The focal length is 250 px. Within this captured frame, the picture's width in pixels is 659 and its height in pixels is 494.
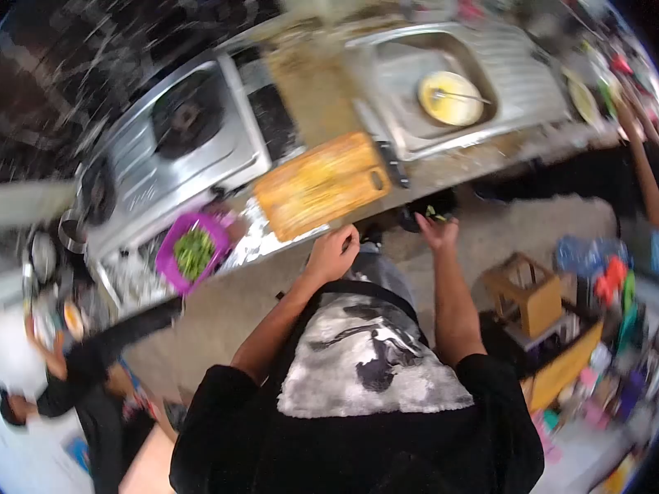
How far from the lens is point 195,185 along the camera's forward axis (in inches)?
20.60

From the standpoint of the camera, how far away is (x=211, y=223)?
65.1cm

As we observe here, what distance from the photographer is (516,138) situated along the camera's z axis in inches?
21.63

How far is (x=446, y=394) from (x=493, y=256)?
1607 mm

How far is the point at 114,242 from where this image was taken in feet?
1.990

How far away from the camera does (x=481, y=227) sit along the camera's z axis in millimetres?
1410

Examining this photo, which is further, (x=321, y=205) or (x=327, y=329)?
(x=321, y=205)

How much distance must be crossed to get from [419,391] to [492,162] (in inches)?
24.23

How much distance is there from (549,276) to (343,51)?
1.590 meters

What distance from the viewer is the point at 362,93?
0.563m

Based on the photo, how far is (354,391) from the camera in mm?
223

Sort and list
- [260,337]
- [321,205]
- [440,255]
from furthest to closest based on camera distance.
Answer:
[321,205] → [440,255] → [260,337]

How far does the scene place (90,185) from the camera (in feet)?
1.789

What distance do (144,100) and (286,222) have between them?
56.9cm

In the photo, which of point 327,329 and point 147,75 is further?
point 147,75

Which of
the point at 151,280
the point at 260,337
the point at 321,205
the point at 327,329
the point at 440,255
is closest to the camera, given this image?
the point at 327,329

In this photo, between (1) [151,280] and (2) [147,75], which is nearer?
(2) [147,75]

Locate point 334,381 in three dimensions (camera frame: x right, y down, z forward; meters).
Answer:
(0.007, 0.139, 0.236)

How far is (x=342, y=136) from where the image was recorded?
58.6 centimetres

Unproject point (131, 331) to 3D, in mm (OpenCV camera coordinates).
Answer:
(-1933, 822, 1821)

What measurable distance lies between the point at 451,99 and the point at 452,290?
0.591 meters

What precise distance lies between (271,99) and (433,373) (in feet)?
2.299

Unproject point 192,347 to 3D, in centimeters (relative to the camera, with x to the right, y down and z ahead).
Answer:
(-119.4, 87.5, 185.2)
